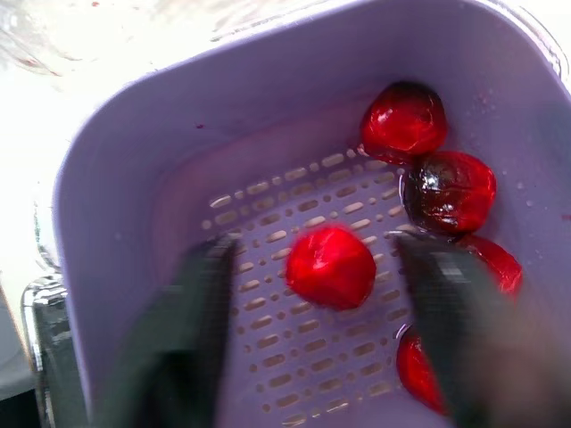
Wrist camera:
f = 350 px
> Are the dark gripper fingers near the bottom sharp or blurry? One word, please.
Blurry
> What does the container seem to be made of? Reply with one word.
Plastic
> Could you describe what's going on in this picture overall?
A purple container with a slotted bottom holds several shiny red, cherry-like pieces. One sits by itself near the middle, while the others are along the right side. Two dark, blurry gripper fingers reach in from the bottom of the view.
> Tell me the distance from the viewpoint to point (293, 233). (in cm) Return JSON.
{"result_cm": 15.0}
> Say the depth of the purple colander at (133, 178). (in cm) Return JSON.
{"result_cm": 12.5}
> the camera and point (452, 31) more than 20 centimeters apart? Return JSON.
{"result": false}
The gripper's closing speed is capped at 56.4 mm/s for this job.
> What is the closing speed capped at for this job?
56.4 mm/s
